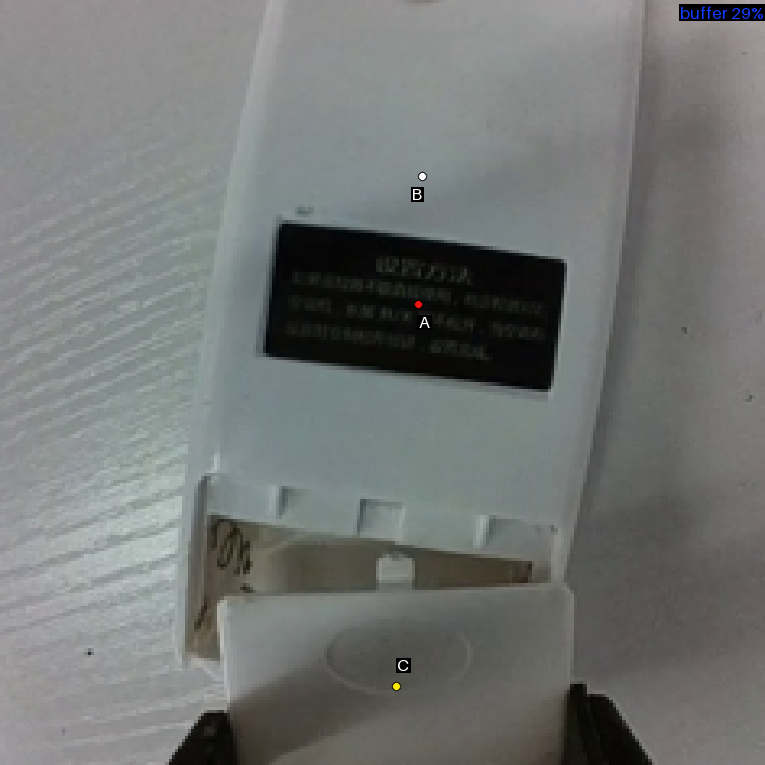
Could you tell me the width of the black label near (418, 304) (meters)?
0.017
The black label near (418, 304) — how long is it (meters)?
0.037
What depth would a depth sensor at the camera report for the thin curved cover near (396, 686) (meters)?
0.088
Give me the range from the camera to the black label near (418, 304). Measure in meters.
0.086
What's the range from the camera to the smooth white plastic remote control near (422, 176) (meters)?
0.085
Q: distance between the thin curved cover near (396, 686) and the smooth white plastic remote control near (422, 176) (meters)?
0.068
